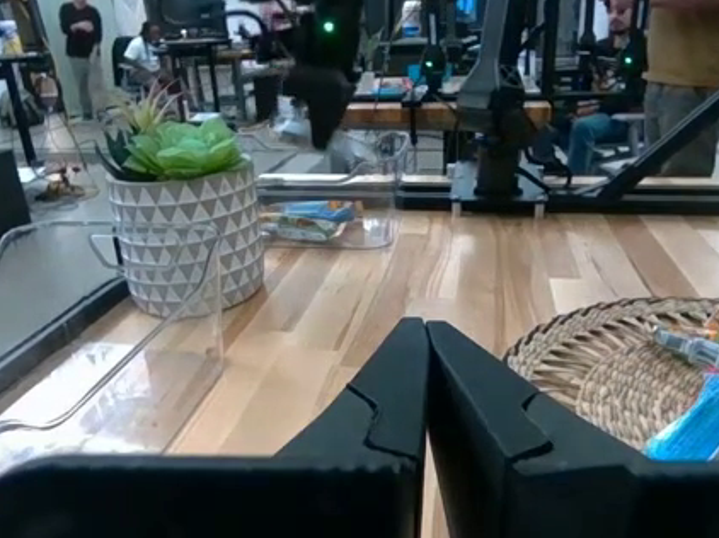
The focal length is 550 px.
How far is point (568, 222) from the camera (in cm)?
70.0
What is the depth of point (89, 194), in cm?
423.9
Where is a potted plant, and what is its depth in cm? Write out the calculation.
Location: (179, 165)
Endpoints: (114, 215), (255, 182)
Apparent size = √((255 − 114)² + (215 − 182)²) = 145 px
True size ≈ 12.4 cm
Depth = focal length × true size / apparent size = 550 × 12.4 / 145 = 47.0 cm
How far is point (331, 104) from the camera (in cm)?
53.5
